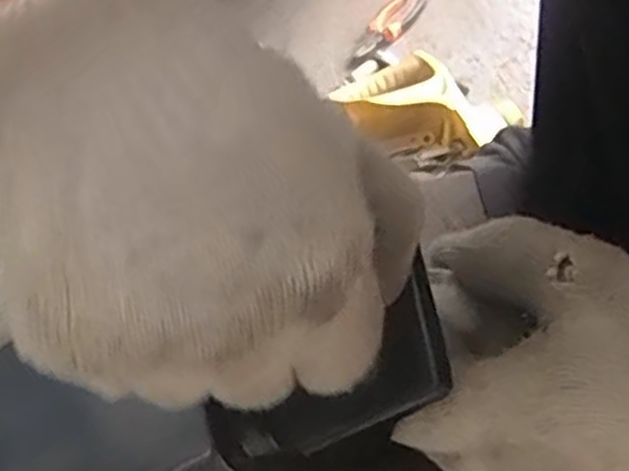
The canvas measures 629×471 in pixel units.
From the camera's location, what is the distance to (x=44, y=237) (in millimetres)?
169

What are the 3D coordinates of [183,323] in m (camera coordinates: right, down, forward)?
(-0.028, 0.019, 0.162)

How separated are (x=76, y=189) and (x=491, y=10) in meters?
1.036

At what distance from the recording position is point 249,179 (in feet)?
0.542

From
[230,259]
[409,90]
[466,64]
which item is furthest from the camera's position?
[466,64]

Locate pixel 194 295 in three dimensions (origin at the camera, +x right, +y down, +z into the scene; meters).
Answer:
(-0.026, 0.013, 0.161)

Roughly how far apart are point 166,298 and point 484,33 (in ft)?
3.279

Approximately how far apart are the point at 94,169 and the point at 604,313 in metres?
0.144

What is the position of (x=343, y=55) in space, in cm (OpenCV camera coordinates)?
(4.2, -25.8, 109.7)

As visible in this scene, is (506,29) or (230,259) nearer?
(230,259)

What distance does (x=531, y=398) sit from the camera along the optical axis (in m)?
0.208

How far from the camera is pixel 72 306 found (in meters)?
0.166

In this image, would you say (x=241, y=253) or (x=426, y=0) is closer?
(x=241, y=253)

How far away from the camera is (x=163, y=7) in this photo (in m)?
0.168

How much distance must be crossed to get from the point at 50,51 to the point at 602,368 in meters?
0.160

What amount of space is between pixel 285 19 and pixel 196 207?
41.41 inches

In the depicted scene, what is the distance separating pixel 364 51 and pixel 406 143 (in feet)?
0.692

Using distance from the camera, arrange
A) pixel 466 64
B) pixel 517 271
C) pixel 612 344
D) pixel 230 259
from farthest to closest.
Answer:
1. pixel 466 64
2. pixel 517 271
3. pixel 612 344
4. pixel 230 259

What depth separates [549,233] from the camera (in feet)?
0.787

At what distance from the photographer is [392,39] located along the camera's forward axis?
109.7 cm

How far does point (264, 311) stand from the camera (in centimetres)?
16.6

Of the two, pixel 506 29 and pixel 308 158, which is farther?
pixel 506 29

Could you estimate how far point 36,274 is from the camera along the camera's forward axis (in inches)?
6.71
